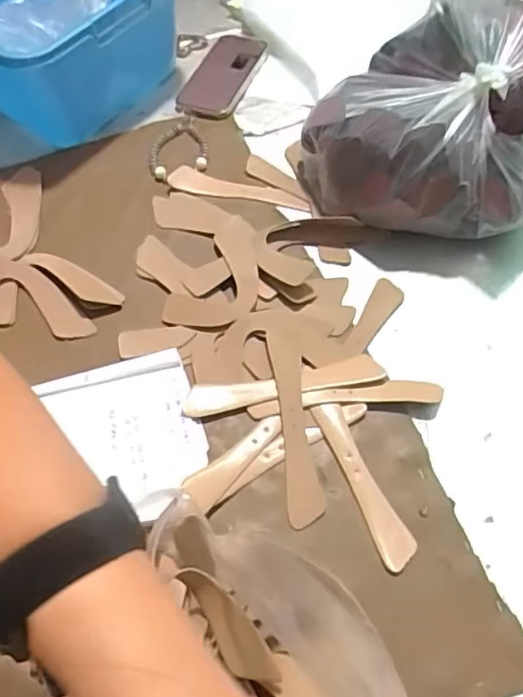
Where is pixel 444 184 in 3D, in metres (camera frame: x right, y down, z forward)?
(0.177, -0.159, 0.571)

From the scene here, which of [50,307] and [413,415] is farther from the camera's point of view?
[50,307]

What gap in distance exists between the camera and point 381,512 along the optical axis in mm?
510

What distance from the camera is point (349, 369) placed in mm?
573

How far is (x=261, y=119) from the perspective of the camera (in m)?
0.762

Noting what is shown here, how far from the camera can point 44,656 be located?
0.658 feet

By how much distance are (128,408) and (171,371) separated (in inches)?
2.17

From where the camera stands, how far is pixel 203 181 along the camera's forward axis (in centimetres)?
70.1

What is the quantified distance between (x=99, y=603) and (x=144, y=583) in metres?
0.019

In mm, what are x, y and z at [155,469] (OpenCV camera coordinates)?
(-96, 111, 522)

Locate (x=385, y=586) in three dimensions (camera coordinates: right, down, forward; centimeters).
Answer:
(10.3, 19.8, 47.7)

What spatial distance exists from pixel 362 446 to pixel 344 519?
0.074 meters

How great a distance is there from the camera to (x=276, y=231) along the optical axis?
659 mm

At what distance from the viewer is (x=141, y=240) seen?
0.657 metres

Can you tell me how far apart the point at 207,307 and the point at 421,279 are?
237mm

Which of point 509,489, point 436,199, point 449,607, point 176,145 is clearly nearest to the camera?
point 449,607

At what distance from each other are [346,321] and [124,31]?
16.47 inches

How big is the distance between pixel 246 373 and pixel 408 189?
242 mm

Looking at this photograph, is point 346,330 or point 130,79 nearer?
point 346,330

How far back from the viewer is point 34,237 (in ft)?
2.149

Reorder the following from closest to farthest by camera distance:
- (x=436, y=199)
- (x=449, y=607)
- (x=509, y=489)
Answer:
(x=449, y=607) < (x=509, y=489) < (x=436, y=199)

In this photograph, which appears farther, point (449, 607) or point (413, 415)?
point (413, 415)

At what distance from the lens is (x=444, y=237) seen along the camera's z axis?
2.127ft
